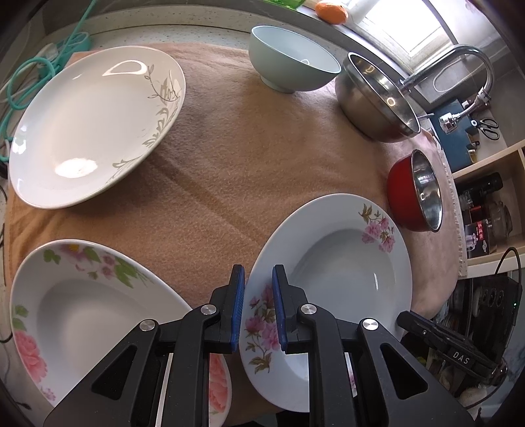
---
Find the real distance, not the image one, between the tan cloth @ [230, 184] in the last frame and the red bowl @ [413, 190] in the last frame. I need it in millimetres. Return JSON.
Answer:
{"result_mm": 197}
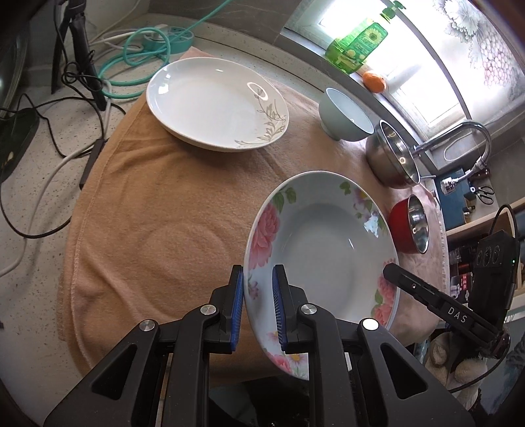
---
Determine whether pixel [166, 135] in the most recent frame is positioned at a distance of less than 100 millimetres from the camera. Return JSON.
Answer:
{"result": false}
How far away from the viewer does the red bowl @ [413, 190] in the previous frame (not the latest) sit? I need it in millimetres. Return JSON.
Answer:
{"result_mm": 175}
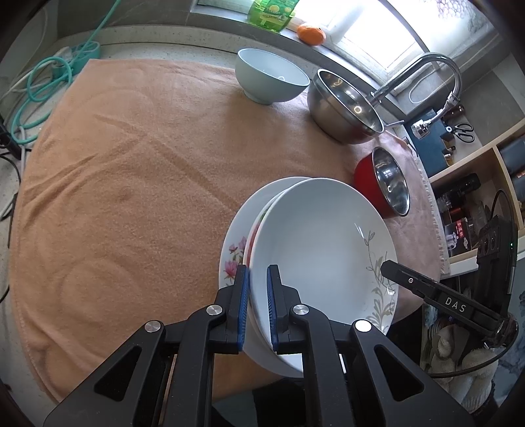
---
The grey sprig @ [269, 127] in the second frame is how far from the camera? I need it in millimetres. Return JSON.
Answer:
{"result_mm": 242}
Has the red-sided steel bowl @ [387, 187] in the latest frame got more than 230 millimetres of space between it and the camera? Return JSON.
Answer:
{"result": true}
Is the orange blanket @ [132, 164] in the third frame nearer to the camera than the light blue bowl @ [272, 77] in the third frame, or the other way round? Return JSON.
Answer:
{"result": "orange blanket"}
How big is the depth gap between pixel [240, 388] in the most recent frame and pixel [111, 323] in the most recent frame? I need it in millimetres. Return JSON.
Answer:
{"result_mm": 23}
